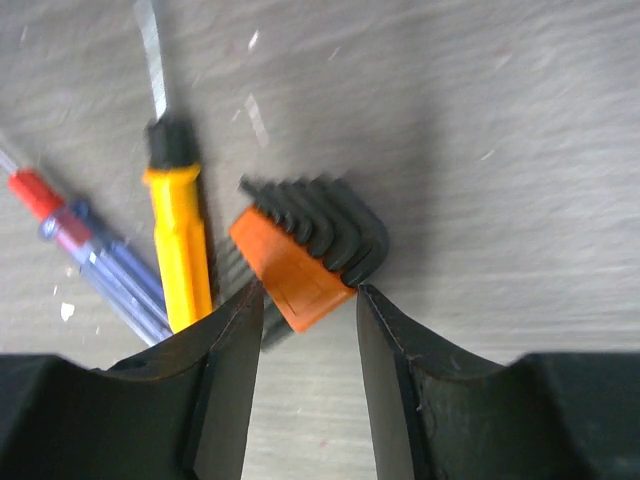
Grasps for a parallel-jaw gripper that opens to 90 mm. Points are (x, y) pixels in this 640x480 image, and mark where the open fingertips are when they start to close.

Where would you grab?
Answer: [[147, 214], [232, 222]]

